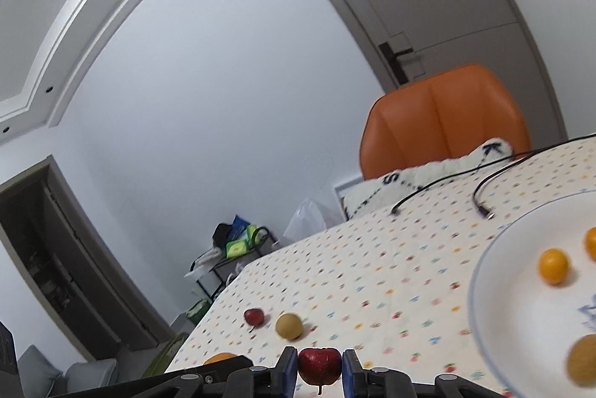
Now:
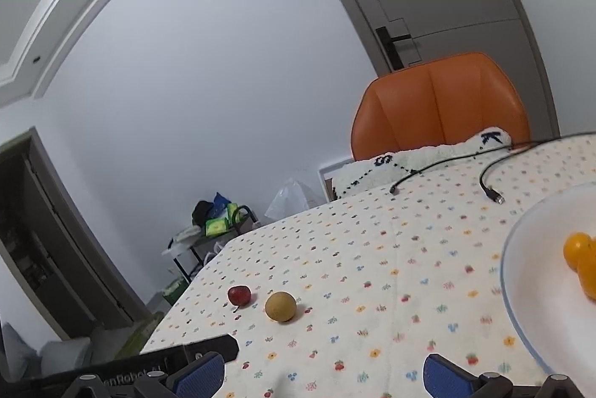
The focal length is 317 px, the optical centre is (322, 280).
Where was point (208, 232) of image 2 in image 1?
[229, 254]
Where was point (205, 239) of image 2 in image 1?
[226, 261]
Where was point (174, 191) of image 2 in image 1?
[194, 214]
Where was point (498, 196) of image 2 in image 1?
[488, 212]
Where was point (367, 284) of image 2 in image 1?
[365, 303]
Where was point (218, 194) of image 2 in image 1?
[237, 216]
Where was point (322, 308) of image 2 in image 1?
[326, 326]
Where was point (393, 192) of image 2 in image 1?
[395, 212]
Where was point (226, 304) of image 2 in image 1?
[243, 325]
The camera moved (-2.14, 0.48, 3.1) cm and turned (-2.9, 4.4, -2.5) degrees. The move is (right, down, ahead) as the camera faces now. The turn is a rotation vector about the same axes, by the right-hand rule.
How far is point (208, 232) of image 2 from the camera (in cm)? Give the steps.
Match in image 1: (229, 254)
Lens distortion: too large to triangulate
Depth ≈ 175.2 cm
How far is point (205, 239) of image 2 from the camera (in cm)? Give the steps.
Match in image 1: (226, 261)
Lens distortion: too large to triangulate
Depth ≈ 186.0 cm
